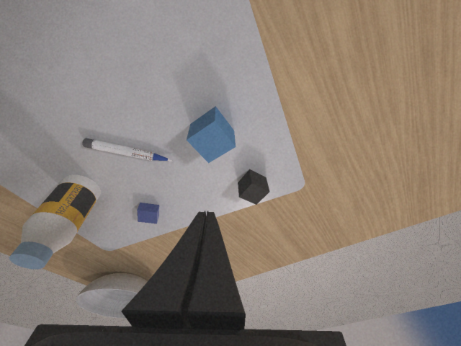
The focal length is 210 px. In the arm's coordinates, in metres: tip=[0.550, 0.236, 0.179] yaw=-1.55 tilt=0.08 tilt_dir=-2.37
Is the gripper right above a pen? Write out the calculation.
Pen: pixel (122, 150)
Going straight down, the gripper lands at: (214, 106)
Gap right in the image ≈ -0.108 m
Gap up in the image ≈ -0.046 m
Image right, in the arm's axes = (cos(yaw), sin(yaw)) = (cos(-1.55), sin(-1.55)) = (0.021, -1.000)
Image up, in the arm's axes = (-sin(yaw), cos(yaw)) = (1.000, 0.021)
Move = gap right * image right + gap up * image up = -0.108 * (0.021, -1.000) + (-0.046) * (1.000, 0.021) = (-0.048, 0.107) m
Goal = tip + move = (0.550, 0.236) + (-0.048, 0.107) = (0.502, 0.343) m
Length of the move = sqrt((-0.048)^2 + 0.107^2) = 0.117 m
Lined up (within 0.02 m)? 0.117 >= 0.02, so no
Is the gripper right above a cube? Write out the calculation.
Cube: pixel (211, 135)
Going straight down, the gripper lands at: (214, 106)
Gap right in the image ≈ -0.002 m
Gap up in the image ≈ -0.015 m
Image right, in the arm's axes = (cos(yaw), sin(yaw)) = (cos(-1.55), sin(-1.55)) = (0.021, -1.000)
Image up, in the arm's axes = (-sin(yaw), cos(yaw)) = (1.000, 0.021)
Move = gap right * image right + gap up * image up = -0.002 * (0.021, -1.000) + (-0.015) * (1.000, 0.021) = (-0.015, 0.002) m
Goal = tip + move = (0.550, 0.236) + (-0.015, 0.002) = (0.535, 0.238) m
Length of the move = sqrt((-0.015)^2 + 0.002^2) = 0.015 m
Lined up (within 0.02 m)? 0.015 < 0.02, so yes
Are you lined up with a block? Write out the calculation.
Block: pixel (148, 213)
Going straight down, the gripper lands at: (214, 106)
Gap right in the image ≈ -0.104 m
Gap up in the image ≈ -0.150 m
Image right, in the arm's axes = (cos(yaw), sin(yaw)) = (cos(-1.55), sin(-1.55)) = (0.021, -1.000)
Image up, in the arm's axes = (-sin(yaw), cos(yaw)) = (1.000, 0.021)
Move = gap right * image right + gap up * image up = -0.104 * (0.021, -1.000) + (-0.150) * (1.000, 0.021) = (-0.152, 0.101) m
Goal = tip + move = (0.550, 0.236) + (-0.152, 0.101) = (0.398, 0.337) m
Length of the move = sqrt((-0.152)^2 + 0.101^2) = 0.182 m
Lined up (within 0.02 m)? 0.182 >= 0.02, so no
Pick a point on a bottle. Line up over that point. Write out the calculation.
Bottle: pixel (55, 221)
Going straight down, the gripper lands at: (214, 106)
Gap right in the image ≈ -0.172 m
Gap up in the image ≈ -0.093 m
Image right, in the arm's axes = (cos(yaw), sin(yaw)) = (cos(-1.55), sin(-1.55)) = (0.021, -1.000)
Image up, in the arm's axes = (-sin(yaw), cos(yaw)) = (1.000, 0.021)
Move = gap right * image right + gap up * image up = -0.172 * (0.021, -1.000) + (-0.093) * (1.000, 0.021) = (-0.097, 0.170) m
Goal = tip + move = (0.550, 0.236) + (-0.097, 0.170) = (0.453, 0.406) m
Length of the move = sqrt((-0.097)^2 + 0.170^2) = 0.196 m
Already lined up (within 0.02 m)? 0.196 >= 0.02, so no
